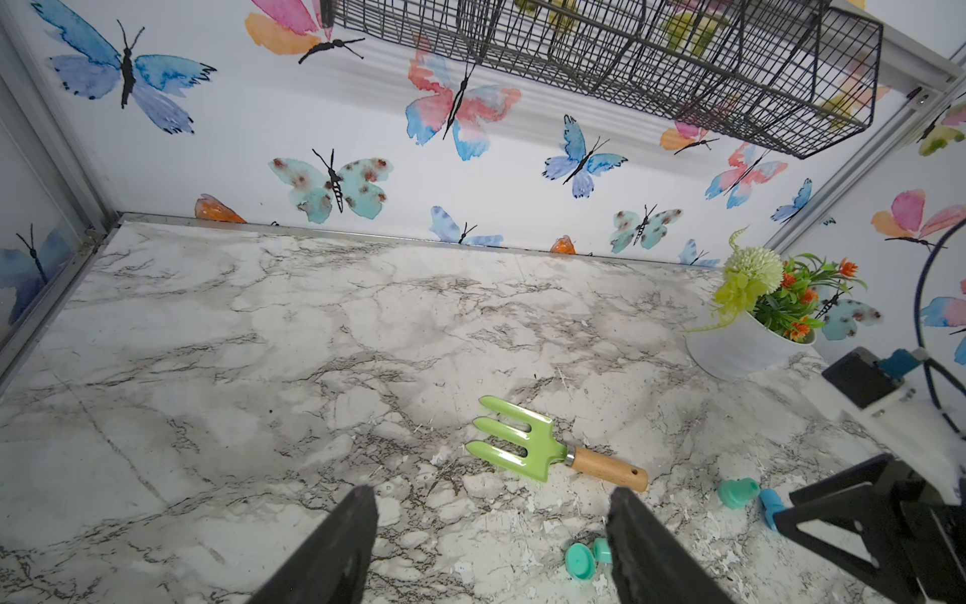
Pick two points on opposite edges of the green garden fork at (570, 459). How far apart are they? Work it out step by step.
Physical size ≈ 19.0 cm
Edge pixels: (473, 422), (646, 489)
Size in pixels = √((646 - 473)² + (489 - 422)²) = 186 px
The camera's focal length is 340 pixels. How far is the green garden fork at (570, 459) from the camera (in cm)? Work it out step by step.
Depth = focal length × physical size / size in pixels = 340 × 19.0 / 186 = 34.7 cm
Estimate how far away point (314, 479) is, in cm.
29.5
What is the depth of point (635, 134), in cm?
52.0
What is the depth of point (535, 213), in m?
0.577
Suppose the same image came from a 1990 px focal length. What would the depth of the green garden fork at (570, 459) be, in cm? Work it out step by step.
Depth = focal length × physical size / size in pixels = 1990 × 19.0 / 186 = 203.3 cm
